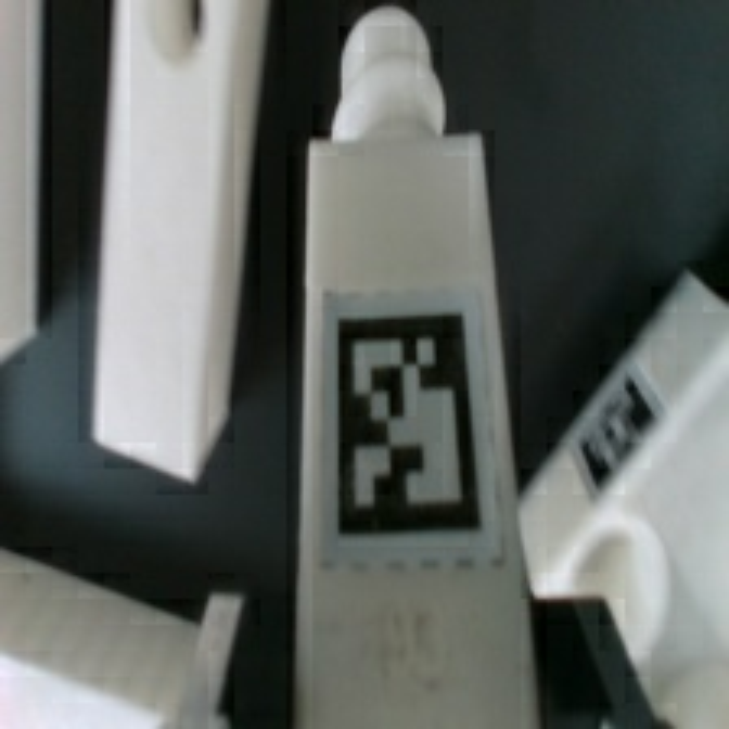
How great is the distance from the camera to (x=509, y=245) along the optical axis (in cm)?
16.7

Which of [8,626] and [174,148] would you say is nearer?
[174,148]

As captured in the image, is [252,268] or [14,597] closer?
[252,268]

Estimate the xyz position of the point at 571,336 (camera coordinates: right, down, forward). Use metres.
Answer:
(0.067, -0.004, 0.171)

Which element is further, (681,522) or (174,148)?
(681,522)

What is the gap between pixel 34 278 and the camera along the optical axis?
181 mm

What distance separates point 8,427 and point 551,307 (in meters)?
0.198

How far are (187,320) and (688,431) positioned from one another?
6.44 inches

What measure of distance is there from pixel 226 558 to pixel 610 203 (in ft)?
0.501

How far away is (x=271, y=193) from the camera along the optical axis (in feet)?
0.556

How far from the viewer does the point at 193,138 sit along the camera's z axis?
0.140 m

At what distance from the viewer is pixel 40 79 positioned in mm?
167

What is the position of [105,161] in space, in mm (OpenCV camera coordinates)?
(-88, -37, 172)

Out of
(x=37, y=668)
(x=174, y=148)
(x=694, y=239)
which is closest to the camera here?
(x=174, y=148)

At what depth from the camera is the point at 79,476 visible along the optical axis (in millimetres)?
196

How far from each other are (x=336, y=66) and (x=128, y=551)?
0.431ft

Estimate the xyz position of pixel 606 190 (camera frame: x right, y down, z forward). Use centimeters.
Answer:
(7.4, -3.0, 16.2)

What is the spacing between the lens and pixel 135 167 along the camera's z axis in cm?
14.2

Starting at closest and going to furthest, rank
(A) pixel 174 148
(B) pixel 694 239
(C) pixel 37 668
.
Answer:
(A) pixel 174 148, (B) pixel 694 239, (C) pixel 37 668

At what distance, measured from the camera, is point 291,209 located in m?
0.170

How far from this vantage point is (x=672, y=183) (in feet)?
0.525

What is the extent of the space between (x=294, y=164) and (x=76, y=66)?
7.2 centimetres

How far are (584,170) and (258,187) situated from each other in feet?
0.341
